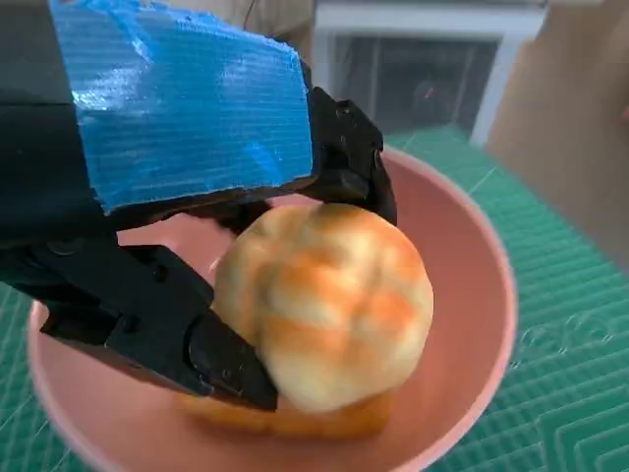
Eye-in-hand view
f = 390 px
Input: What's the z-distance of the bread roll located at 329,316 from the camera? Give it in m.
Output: ~0.111 m.
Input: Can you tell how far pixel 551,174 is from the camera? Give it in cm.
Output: ~141.3 cm.
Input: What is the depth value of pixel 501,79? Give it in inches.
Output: ~40.7 in.
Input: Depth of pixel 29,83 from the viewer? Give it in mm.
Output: ~50 mm.
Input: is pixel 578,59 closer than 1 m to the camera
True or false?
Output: False.
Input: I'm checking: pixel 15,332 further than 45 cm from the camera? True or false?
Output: False.
